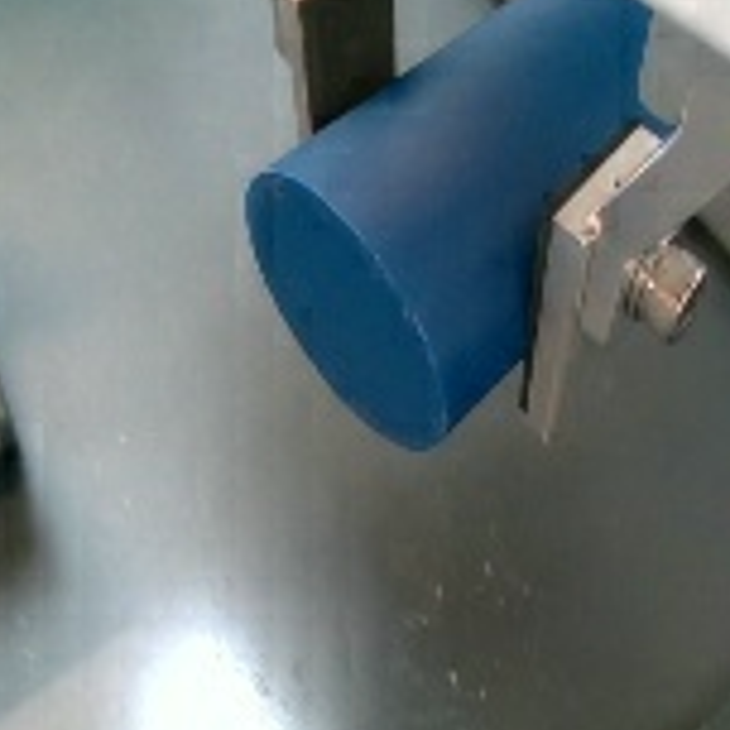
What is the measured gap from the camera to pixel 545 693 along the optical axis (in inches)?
6.87

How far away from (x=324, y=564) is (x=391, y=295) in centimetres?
9.3

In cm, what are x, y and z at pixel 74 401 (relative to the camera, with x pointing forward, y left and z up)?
(21.7, 8.2, -0.8)

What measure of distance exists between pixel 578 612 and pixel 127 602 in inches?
4.45

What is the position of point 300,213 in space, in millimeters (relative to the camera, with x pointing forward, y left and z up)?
(124, 10, 18)

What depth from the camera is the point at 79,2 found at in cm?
30.6

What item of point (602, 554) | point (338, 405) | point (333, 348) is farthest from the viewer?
point (338, 405)

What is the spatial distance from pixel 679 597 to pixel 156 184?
0.621 ft

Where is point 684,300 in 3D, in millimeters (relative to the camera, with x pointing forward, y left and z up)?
(103, -45, 7)

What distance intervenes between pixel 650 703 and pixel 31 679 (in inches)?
5.83

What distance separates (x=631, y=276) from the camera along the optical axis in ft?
0.350

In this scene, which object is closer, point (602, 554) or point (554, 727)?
point (554, 727)

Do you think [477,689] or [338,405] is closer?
[477,689]

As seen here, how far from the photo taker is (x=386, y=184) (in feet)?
0.384

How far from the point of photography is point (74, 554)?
0.194m

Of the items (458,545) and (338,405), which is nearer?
(458,545)

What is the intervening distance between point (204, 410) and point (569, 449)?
0.338 ft

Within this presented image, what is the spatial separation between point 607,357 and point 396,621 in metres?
0.090

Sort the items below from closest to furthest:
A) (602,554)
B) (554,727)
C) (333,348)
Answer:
(333,348)
(554,727)
(602,554)

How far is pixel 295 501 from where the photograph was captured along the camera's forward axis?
20.1 centimetres

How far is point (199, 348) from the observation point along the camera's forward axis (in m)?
0.225

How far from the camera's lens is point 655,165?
0.098 metres

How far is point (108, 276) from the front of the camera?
239mm
